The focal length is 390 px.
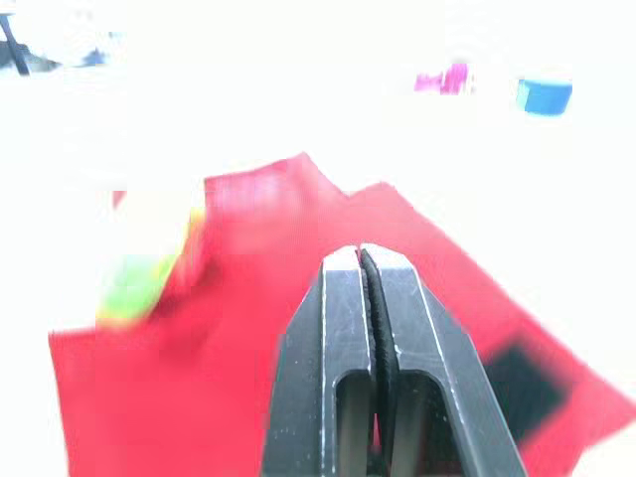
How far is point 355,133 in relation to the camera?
40.1 centimetres

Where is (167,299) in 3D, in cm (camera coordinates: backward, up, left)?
(-17.7, -2.9, 6.9)

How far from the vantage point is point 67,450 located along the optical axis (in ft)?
0.43

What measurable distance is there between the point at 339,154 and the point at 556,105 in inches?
10.05

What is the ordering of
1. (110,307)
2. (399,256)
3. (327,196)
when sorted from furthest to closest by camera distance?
(327,196), (110,307), (399,256)

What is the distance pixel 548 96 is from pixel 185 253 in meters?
0.42

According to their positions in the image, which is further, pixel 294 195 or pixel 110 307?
pixel 294 195

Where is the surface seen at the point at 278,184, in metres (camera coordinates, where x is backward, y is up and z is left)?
(-0.272, 0.037, 0.027)

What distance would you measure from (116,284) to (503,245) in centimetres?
21.6

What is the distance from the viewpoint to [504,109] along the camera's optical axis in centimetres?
47.4

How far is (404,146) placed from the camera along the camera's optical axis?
1.221 feet

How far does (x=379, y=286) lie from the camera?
74 millimetres

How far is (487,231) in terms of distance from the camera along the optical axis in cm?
25.4

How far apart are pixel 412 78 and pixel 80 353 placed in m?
0.51

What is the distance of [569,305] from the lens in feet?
0.65

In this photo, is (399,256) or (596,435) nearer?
(399,256)

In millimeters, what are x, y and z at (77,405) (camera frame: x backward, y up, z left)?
(-141, -62, 88)

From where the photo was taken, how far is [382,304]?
0.07 metres

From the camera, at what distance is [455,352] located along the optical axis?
62 millimetres

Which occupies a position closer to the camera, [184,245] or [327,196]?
[184,245]

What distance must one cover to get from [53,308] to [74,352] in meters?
0.05

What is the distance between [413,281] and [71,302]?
196 mm

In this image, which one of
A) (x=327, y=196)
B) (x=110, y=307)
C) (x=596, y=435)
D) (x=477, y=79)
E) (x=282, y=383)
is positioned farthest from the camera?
(x=477, y=79)
